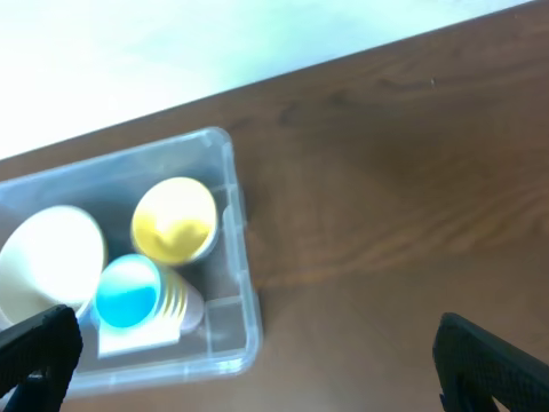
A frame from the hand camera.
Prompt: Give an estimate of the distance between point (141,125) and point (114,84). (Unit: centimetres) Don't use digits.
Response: Ten centimetres.

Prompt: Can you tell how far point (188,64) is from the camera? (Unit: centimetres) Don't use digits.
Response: Fifty-six centimetres.

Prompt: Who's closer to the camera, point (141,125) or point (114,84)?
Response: Point (114,84).

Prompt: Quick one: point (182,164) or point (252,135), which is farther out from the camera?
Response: Point (252,135).

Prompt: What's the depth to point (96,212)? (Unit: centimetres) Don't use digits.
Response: Fifty-seven centimetres.

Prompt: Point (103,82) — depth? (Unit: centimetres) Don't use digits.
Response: Fifty-six centimetres.

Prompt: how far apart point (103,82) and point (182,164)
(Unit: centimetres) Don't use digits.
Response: Twenty centimetres.

